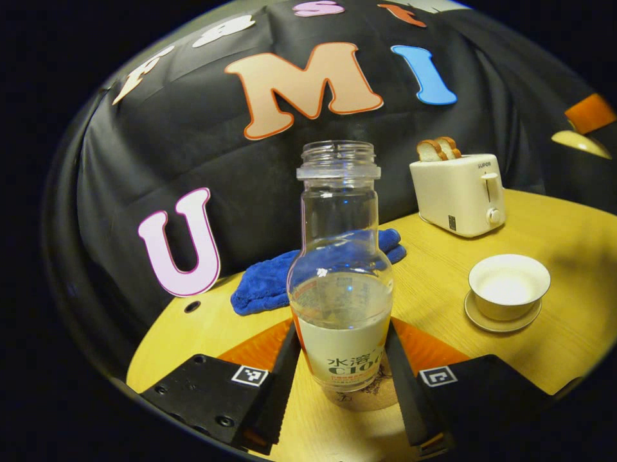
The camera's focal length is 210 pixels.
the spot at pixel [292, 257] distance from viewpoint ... 426 mm
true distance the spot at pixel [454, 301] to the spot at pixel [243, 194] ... 470 mm
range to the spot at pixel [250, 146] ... 422 mm
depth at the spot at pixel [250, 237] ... 504 mm
